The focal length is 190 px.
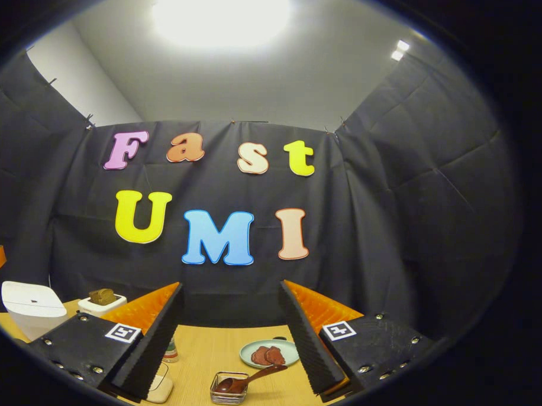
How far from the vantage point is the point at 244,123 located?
4.157ft

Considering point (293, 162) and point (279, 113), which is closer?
point (293, 162)

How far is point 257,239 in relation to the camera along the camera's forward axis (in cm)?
94.1

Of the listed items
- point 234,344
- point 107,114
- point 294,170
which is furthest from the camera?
point 107,114

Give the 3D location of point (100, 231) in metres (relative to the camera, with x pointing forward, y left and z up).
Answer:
(0.705, 0.897, -0.178)

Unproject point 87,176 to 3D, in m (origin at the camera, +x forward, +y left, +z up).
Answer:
(0.757, 1.116, 0.195)

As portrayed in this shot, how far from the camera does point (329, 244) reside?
97.8 cm

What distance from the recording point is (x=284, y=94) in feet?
7.391

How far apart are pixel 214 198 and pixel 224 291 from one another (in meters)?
0.538

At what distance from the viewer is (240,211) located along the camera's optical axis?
38.46 inches

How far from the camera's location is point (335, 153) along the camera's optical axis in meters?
1.290

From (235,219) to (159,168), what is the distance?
0.549 metres

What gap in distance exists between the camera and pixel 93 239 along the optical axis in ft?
2.220

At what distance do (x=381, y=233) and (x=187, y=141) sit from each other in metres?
1.217

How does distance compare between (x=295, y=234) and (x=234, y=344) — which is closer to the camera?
(x=234, y=344)

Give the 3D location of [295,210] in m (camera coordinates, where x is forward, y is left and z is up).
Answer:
(1.044, -0.136, -0.047)

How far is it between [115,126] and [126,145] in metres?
0.283

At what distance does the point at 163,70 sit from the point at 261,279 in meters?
2.773

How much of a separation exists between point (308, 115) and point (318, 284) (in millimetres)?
2688

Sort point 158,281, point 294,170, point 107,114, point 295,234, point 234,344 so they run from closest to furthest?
1. point 234,344
2. point 158,281
3. point 295,234
4. point 294,170
5. point 107,114

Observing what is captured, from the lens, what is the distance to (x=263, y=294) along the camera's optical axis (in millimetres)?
834

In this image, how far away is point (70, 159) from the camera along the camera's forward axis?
28.25 inches

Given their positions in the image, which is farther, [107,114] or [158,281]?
[107,114]
